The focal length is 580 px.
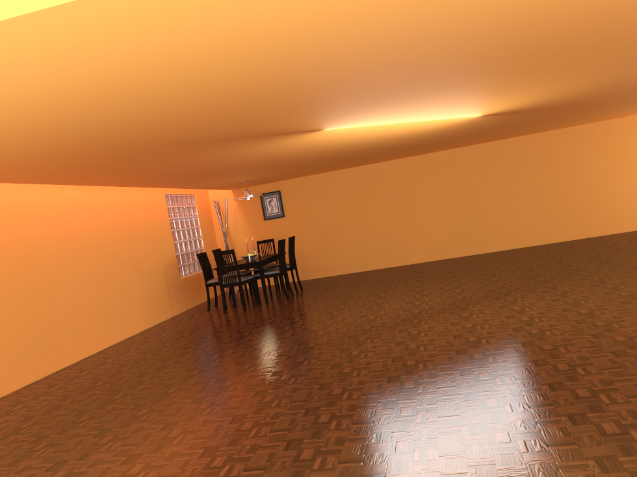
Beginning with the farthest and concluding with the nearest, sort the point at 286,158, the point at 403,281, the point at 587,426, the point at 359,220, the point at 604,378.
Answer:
1. the point at 359,220
2. the point at 403,281
3. the point at 286,158
4. the point at 604,378
5. the point at 587,426

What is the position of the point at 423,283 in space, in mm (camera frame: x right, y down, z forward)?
(1276, 553, 7011)

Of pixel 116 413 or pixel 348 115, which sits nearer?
pixel 116 413

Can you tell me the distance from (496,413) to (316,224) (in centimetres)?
709

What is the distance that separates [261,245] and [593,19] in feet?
22.6

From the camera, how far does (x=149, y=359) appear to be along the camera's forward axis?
17.2 feet

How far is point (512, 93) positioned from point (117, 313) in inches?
189

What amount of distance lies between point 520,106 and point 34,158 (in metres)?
4.11

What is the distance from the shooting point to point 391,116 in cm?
458

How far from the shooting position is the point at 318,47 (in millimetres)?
2360

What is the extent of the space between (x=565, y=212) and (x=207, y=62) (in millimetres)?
7816

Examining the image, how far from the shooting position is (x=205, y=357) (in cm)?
492

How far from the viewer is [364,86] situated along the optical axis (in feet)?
10.7

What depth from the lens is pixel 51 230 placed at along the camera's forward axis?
18.7ft

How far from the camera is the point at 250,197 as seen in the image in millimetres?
8436

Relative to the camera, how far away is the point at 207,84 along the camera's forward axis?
263 centimetres

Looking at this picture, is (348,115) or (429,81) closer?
(429,81)

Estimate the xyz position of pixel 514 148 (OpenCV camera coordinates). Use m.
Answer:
(3.03, -1.40, 8.93)

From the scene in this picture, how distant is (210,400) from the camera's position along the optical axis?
11.9 ft

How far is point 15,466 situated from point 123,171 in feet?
9.02

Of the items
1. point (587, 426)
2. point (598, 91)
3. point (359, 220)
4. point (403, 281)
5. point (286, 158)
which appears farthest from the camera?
point (359, 220)

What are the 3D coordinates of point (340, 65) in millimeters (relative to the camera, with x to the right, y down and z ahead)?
(102, -814, 2715)

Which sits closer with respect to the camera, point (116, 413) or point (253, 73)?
point (253, 73)
